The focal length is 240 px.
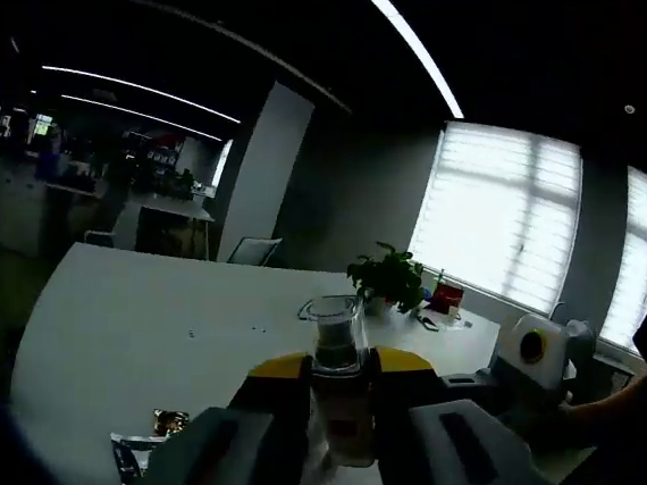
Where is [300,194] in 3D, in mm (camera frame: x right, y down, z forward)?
(-390, -791, 3940)

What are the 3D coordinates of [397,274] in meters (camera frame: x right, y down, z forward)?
(0.335, 0.144, 1.046)

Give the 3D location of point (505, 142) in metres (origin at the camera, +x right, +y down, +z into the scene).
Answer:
(2.015, -1.118, 1.932)

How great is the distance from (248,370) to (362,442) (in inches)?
19.02

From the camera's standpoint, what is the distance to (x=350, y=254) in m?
3.147

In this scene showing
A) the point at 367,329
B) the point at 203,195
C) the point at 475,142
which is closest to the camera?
the point at 367,329

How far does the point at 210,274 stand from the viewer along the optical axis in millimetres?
969

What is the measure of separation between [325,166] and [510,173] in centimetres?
267.2

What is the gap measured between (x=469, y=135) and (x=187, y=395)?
3158mm

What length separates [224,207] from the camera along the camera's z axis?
9.478 ft

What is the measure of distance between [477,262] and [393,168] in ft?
5.109

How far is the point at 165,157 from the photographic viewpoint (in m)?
4.633

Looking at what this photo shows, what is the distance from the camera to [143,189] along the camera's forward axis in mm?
2640

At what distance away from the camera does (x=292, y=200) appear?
159.43 inches

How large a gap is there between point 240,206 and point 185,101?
308.9cm

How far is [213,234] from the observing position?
118.36 inches

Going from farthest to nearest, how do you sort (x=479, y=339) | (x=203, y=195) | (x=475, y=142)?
(x=203, y=195), (x=475, y=142), (x=479, y=339)

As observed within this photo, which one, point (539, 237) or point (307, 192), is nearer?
point (539, 237)

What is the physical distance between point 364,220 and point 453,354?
2348 millimetres

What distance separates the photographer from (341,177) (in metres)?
3.419

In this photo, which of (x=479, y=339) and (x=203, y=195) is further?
(x=203, y=195)

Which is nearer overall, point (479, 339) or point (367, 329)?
point (367, 329)

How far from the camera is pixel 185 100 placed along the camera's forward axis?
11.918ft
